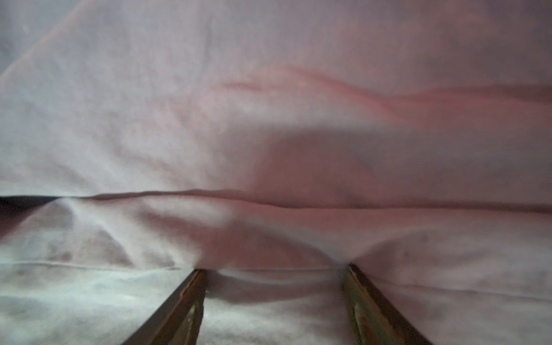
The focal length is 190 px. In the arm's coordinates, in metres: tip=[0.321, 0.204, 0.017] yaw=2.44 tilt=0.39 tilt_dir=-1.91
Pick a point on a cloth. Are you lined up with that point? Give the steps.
Cloth: pixel (269, 119)
Spot straight below the gripper: (274, 279)
Error right in the picture ≈ -0.003 m
Error up in the picture ≈ 0.073 m
Picture right, in the arm's axes = (cos(yaw), sin(yaw)) = (cos(2.44), sin(2.44)) = (-0.764, 0.645)
Picture up, in the arm's axes = (-sin(yaw), cos(yaw)) = (-0.645, -0.764)
Move = error right · picture right + error up · picture up = -0.003 · (-0.764, 0.645) + 0.073 · (-0.645, -0.764) = (-0.045, -0.058) m
Goal = tip + move = (0.321, 0.204) + (-0.045, -0.058) = (0.276, 0.146) m
Distance to move = √((-0.045)² + (-0.058)²) = 0.073 m
Lined up (within 0.02 m)? 0.073 ≥ 0.02, so no
